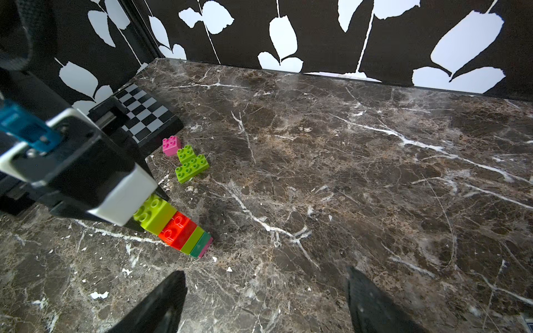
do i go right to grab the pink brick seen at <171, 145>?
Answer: no
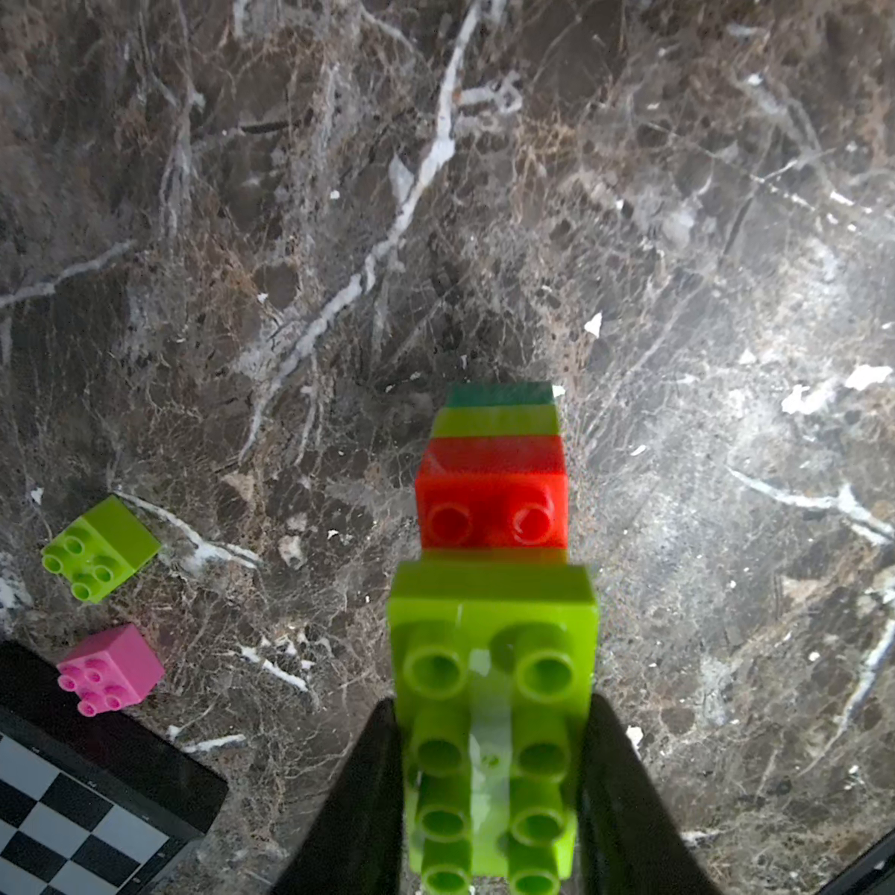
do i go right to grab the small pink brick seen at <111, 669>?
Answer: no
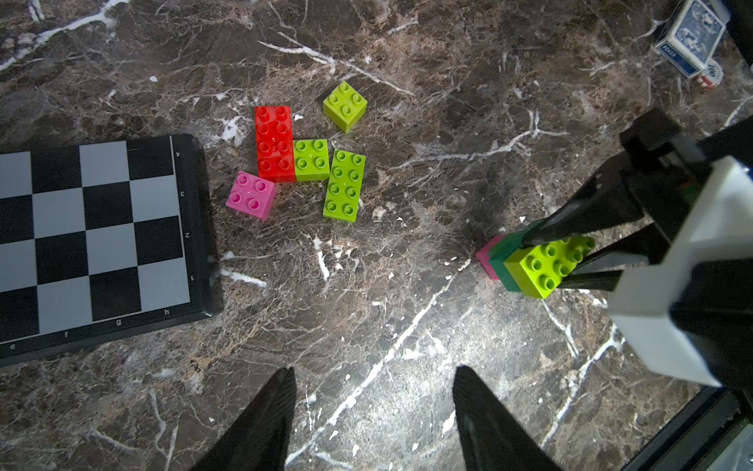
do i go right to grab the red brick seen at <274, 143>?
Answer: no
